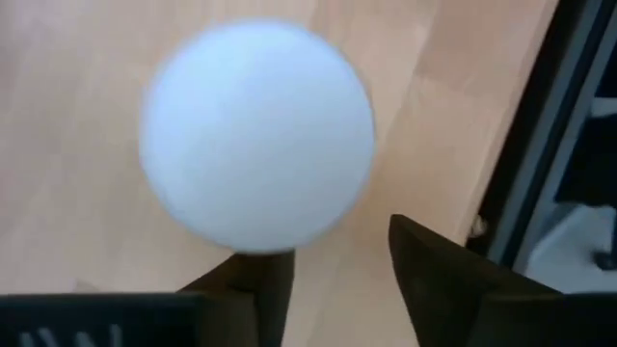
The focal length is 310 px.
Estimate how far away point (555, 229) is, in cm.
13.3
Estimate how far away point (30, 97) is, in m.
0.116
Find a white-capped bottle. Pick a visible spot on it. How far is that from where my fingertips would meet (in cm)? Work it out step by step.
Where the fingertips would meet: pixel (340, 231), depth ≈ 11.0 cm
White-capped bottle: pixel (256, 135), depth ≈ 5.3 cm
Forward = object depth - fingertip depth = 5.3 - 11.0 = -5.7 cm
Right of the fingertips ≈ -1.9 cm
Down from the fingertips ≈ -2.6 cm
Straight-line distance = √(forward² + right² + down²) = √((-5.7)² + (-1.9)² + (-2.6)²) = 6.5 cm
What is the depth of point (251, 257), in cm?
7.2
